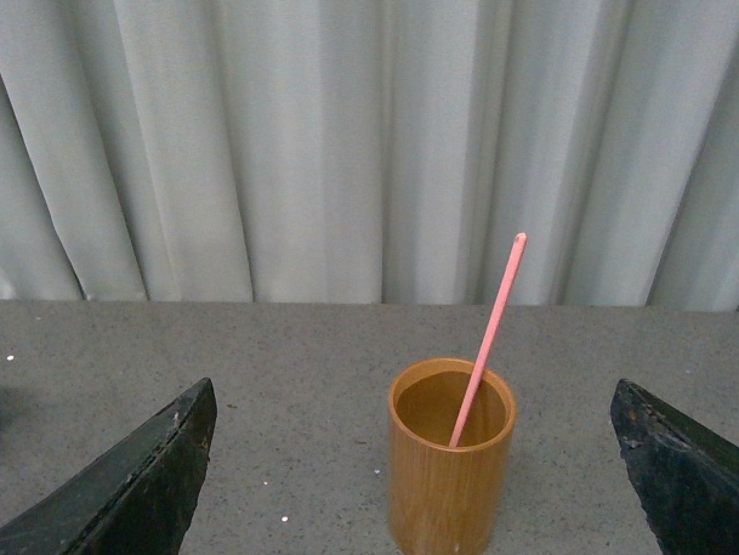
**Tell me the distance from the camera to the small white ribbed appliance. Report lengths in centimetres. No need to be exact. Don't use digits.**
Small white ribbed appliance not visible

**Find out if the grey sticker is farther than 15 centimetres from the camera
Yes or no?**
Not in this picture

